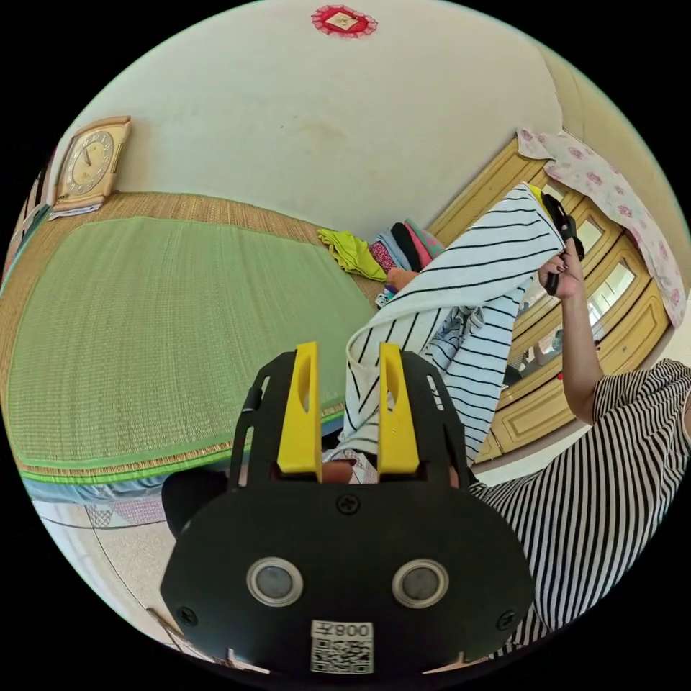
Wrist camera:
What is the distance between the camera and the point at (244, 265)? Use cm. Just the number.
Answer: 57.5
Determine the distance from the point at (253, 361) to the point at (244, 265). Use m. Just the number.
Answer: 0.357
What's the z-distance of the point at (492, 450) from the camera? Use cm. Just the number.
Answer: 144.3
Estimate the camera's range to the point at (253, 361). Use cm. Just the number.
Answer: 43.3
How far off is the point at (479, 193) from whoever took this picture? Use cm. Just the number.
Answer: 112.7
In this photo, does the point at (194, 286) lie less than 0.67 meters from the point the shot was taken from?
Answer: yes
